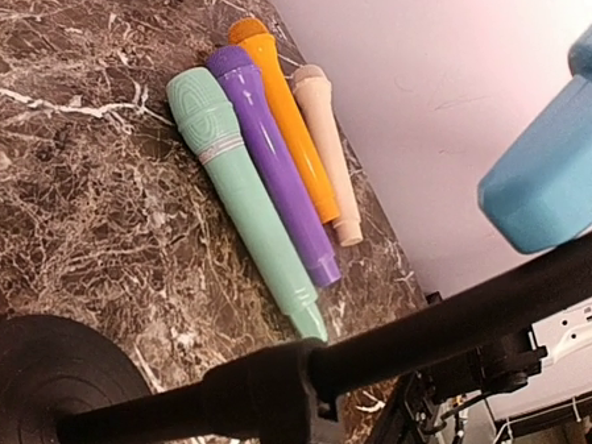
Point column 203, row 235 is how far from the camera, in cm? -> 32 centimeters.
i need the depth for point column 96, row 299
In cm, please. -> 22 centimeters.
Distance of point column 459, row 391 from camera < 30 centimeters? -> No.
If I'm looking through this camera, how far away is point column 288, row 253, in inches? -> 13 inches.
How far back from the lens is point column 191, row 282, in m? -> 0.29 meters.
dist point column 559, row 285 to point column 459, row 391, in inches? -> 19 inches.
